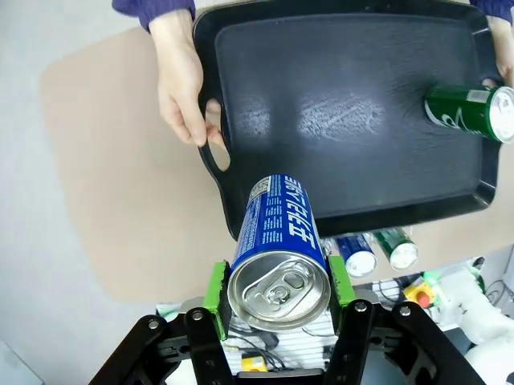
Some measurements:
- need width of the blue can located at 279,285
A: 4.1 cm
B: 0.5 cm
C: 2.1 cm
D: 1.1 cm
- A: 4.1 cm
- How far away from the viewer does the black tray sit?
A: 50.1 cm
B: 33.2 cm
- B: 33.2 cm
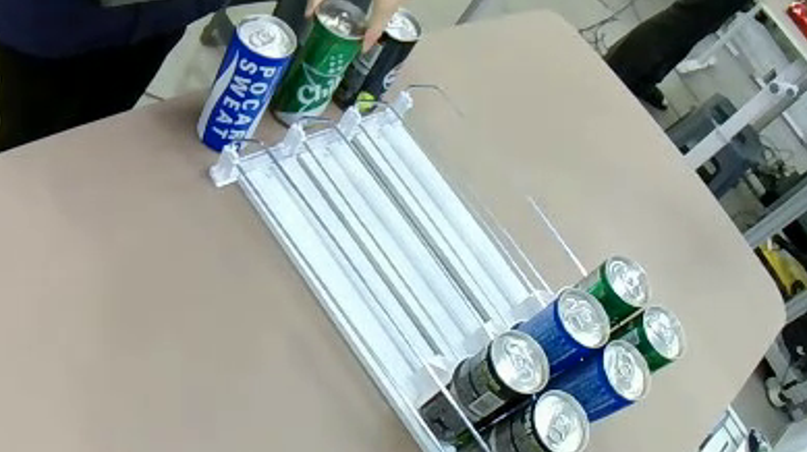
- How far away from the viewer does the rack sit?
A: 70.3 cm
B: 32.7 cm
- A: 70.3 cm
